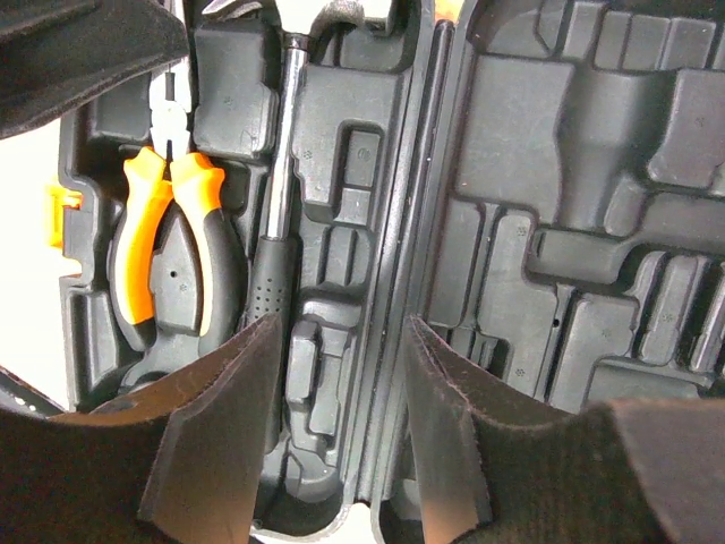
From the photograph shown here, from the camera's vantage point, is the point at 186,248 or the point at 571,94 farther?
the point at 186,248

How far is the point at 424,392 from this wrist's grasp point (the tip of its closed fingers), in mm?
50

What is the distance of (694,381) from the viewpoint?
173 mm

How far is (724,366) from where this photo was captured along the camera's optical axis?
0.166 meters

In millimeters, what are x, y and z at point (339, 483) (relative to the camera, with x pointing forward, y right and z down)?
(213, -10, 104)

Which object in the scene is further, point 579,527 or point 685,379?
point 685,379

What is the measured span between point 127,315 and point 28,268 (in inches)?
3.46

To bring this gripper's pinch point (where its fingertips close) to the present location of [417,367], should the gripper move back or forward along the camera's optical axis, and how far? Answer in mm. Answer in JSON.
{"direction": "back", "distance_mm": 34}

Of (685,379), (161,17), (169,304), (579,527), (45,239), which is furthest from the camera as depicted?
(45,239)

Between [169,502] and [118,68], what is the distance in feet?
0.469

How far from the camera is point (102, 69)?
0.474 ft

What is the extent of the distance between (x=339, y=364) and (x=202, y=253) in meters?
0.077

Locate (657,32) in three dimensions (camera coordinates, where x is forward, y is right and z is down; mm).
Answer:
(167, 114, -90)

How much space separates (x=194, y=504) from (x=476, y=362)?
0.141 meters

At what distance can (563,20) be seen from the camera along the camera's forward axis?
169mm

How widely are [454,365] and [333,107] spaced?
114 millimetres

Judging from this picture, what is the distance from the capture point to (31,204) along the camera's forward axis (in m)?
0.231

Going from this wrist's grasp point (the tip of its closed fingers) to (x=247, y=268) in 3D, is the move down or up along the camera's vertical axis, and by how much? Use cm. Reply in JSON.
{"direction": "up", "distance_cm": 2.0}

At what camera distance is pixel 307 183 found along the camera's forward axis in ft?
0.580

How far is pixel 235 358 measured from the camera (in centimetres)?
10.4

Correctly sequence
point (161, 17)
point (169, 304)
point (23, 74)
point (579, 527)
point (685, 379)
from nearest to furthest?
point (579, 527) → point (23, 74) → point (161, 17) → point (685, 379) → point (169, 304)

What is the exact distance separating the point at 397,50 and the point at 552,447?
173 millimetres

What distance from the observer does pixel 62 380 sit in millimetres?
249

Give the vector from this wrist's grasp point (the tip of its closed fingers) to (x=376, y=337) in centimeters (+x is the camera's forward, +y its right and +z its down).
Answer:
(3.3, 1.4, 0.9)

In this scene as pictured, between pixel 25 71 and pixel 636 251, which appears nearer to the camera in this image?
pixel 25 71

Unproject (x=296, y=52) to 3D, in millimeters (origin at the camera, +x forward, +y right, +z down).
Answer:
(173, -25, -85)

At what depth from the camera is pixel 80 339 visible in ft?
0.675
